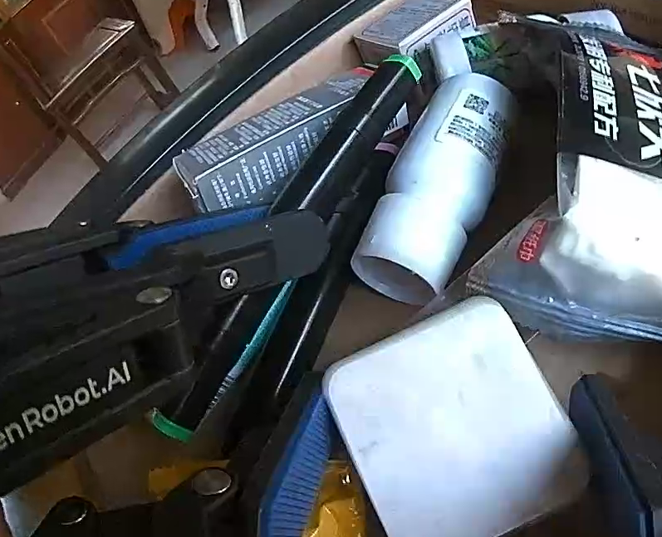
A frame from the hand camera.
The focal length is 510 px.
**Question:** Can you see the marker?
**Answer:** yes

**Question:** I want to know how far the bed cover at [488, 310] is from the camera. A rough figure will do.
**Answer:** No bed cover in view, so I can't say.

**Question:** Given 20 cm, is the white square adapter at [451, 425] nearer the camera than that?
**Answer:** yes

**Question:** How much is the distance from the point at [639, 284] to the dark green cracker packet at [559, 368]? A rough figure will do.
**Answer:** The camera can't see the dark green cracker packet from here.

